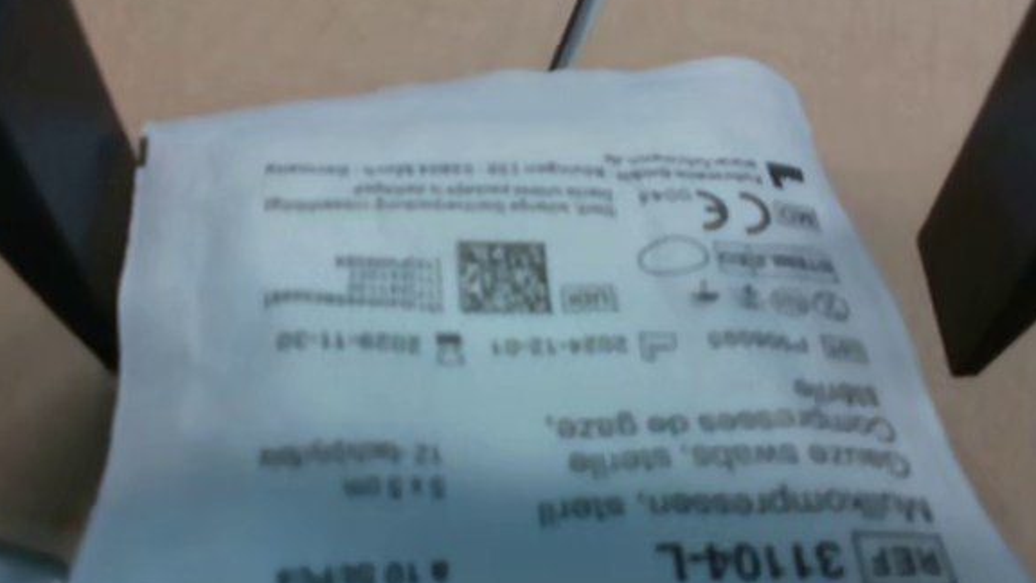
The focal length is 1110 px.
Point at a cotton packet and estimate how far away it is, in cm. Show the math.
Pixel: (518, 472)
Endpoints: (116, 426), (941, 426)
Size in the image = 941 - 116 = 825 px
Actual size ≈ 6.9 cm
Depth = focal length × actual size / size in the image = 1110 × 6.9 / 825 = 9.3 cm
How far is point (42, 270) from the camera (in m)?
0.095
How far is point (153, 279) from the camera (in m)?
0.097
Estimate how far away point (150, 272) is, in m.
0.098
